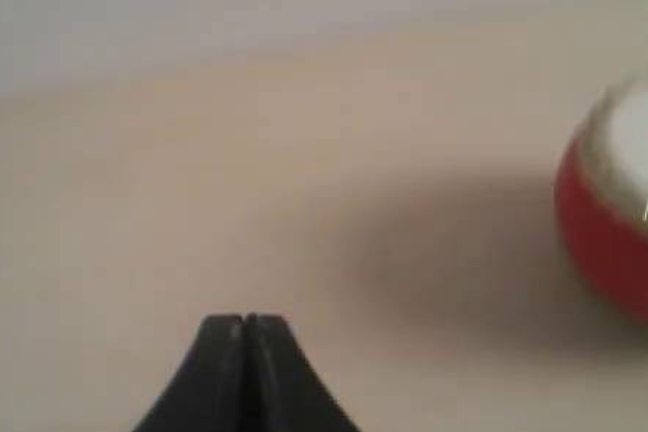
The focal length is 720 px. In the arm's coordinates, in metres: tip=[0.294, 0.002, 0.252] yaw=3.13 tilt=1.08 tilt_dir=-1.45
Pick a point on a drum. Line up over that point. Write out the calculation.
Drum: pixel (634, 186)
Where the gripper would land: below the picture
Gap right in the picture ≈ 0.133 m
Gap up in the picture ≈ 0.152 m
Picture right, in the arm's axes = (cos(yaw), sin(yaw)) = (cos(3.13), sin(3.13)) = (-1.000, 0.012)
Picture up, in the arm's axes = (-sin(yaw), cos(yaw)) = (-0.012, -1.000)
Move = gap right × picture right + gap up × picture up = 0.133 × (-1.000, 0.012) + 0.152 × (-0.012, -1.000) = (-0.135, -0.150) m
Target = tip + move = (0.294, 0.002) + (-0.135, -0.150) = (0.159, -0.148) m
Distance to move = √((-0.135)² + (-0.150)²) = 0.202 m
Lined up already (within 0.02 m)? 0.202 ≥ 0.02, so no
